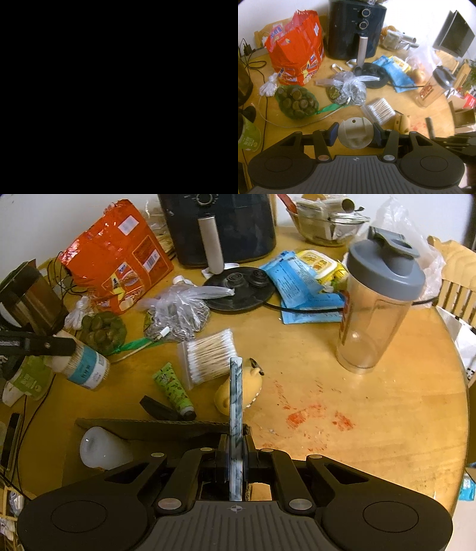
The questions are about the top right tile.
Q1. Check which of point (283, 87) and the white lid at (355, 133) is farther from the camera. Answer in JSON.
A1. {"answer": "point (283, 87)"}

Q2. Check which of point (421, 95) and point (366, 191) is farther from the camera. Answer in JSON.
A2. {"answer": "point (421, 95)"}

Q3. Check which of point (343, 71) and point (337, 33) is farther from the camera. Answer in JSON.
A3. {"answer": "point (343, 71)"}

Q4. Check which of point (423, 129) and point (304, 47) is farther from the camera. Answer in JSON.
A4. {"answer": "point (423, 129)"}

